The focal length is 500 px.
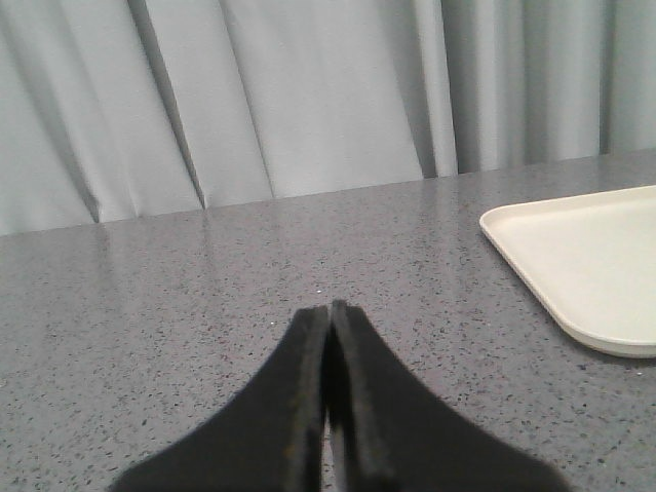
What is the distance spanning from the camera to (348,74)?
0.575 metres

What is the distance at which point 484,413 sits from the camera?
0.236 meters

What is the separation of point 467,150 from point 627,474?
49.6cm

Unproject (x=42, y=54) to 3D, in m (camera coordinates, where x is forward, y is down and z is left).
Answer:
(0.581, -0.222, 0.331)

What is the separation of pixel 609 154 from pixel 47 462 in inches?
24.51

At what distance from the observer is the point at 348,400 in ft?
0.275

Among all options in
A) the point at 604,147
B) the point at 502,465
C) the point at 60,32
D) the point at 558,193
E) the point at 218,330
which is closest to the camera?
the point at 502,465

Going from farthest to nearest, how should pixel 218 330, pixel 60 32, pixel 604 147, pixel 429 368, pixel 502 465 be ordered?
pixel 604 147, pixel 60 32, pixel 218 330, pixel 429 368, pixel 502 465

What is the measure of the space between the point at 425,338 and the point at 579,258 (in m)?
0.142

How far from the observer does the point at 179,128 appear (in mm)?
606

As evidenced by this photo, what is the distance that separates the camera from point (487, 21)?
57.0 cm

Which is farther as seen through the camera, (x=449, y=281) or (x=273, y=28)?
(x=273, y=28)

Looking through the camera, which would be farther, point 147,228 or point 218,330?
point 147,228

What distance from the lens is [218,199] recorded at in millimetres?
634

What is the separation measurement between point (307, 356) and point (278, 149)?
55.2 cm

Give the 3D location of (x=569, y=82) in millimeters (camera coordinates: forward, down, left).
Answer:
(591, -193, -285)

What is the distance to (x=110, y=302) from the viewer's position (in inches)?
16.22

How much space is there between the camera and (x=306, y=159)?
624mm

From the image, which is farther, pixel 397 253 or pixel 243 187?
pixel 243 187

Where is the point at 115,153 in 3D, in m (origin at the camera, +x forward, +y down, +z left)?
(0.617, -0.113, 0.260)

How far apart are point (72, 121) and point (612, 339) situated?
60.5 cm

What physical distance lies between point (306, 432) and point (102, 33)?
0.601 meters

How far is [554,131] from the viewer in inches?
24.53
